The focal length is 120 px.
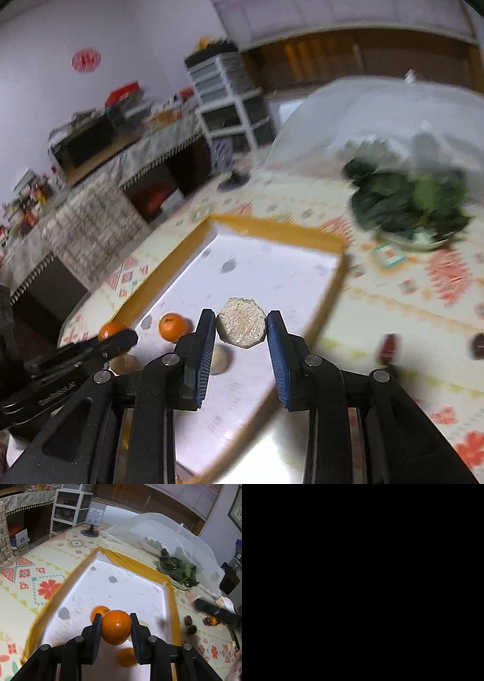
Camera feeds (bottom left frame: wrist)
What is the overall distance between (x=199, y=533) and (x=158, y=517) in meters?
1.15

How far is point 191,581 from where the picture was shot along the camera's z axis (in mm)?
390

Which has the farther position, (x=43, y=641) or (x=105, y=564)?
(x=105, y=564)

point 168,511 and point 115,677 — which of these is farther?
point 168,511

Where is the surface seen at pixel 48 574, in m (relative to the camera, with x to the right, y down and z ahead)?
(-0.164, -0.020, 0.226)

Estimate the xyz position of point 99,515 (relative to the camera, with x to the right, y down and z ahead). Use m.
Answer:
(-0.084, -0.266, 0.404)

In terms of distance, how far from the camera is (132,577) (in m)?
0.33

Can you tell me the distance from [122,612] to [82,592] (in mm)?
143

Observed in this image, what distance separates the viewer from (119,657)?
145mm

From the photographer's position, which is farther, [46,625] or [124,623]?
[46,625]

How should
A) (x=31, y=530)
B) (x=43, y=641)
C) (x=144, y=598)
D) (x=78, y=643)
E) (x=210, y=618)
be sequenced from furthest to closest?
(x=31, y=530), (x=210, y=618), (x=144, y=598), (x=43, y=641), (x=78, y=643)

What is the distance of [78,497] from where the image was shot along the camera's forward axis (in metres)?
0.98

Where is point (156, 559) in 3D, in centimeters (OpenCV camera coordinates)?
(16.0, -10.2, 49.8)

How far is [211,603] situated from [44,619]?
0.776ft

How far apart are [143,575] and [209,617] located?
0.30 m

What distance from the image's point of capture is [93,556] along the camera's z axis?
0.29 m

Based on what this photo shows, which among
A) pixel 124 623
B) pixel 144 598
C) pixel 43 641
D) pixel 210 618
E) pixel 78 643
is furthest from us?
pixel 210 618

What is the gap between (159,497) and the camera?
1.13 m

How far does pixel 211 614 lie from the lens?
0.381 ft

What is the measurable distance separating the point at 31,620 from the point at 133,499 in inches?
64.13

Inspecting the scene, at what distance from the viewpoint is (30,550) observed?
255 millimetres

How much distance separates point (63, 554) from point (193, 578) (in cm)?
45.0

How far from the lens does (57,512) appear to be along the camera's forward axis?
111.2cm
